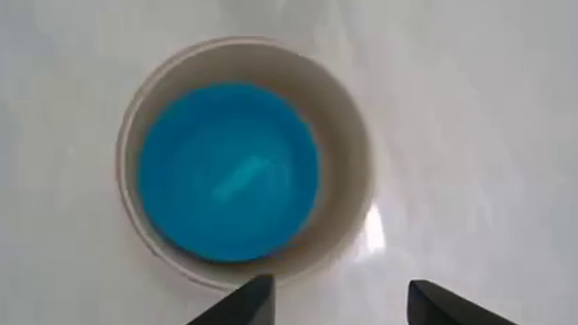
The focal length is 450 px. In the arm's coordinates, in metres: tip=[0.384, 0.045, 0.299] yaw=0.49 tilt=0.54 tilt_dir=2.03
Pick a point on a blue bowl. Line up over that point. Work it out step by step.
Blue bowl: pixel (229, 177)
Where the gripper would land: (305, 298)
Error right in the picture: about -0.055 m
Error up in the picture: about 0.082 m
Picture right, in the arm's axes = (cos(yaw), sin(yaw)) = (cos(0.49), sin(0.49)) = (0.882, 0.471)
Picture up, in the arm's axes = (-sin(yaw), cos(yaw)) = (-0.471, 0.882)
Move = error right * picture right + error up * picture up = -0.055 * (0.882, 0.471) + 0.082 * (-0.471, 0.882) = (-0.087, 0.046) m
Goal = tip + move = (0.384, 0.045) + (-0.087, 0.046) = (0.297, 0.091) m
Distance to move = sqrt((-0.087)^2 + 0.046^2) = 0.098 m
Lined up already (within 0.02 m)? 0.098 >= 0.02, so no
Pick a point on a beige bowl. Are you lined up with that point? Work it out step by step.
Beige bowl: pixel (232, 59)
Where the gripper would land: (305, 298)
Error right in the picture: about -0.057 m
Error up in the picture: about 0.172 m
Picture right, in the arm's axes = (cos(yaw), sin(yaw)) = (cos(0.49), sin(0.49)) = (0.882, 0.471)
Picture up, in the arm's axes = (-sin(yaw), cos(yaw)) = (-0.471, 0.882)
Move = error right * picture right + error up * picture up = -0.057 * (0.882, 0.471) + 0.172 * (-0.471, 0.882) = (-0.131, 0.125) m
Goal = tip + move = (0.384, 0.045) + (-0.131, 0.125) = (0.253, 0.170) m
Distance to move = sqrt((-0.131)^2 + 0.125^2) = 0.181 m
Lined up (within 0.02 m)? 0.181 >= 0.02, so no
